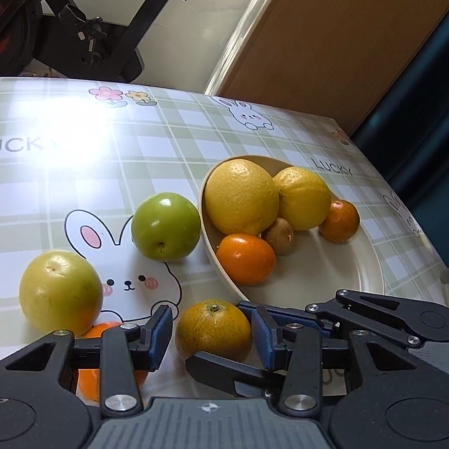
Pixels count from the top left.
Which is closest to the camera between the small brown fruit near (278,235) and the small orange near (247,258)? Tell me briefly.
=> That's the small orange.
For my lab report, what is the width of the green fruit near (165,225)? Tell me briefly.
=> I'd put it at 43 millimetres.
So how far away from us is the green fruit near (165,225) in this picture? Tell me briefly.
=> Roughly 177 millimetres.
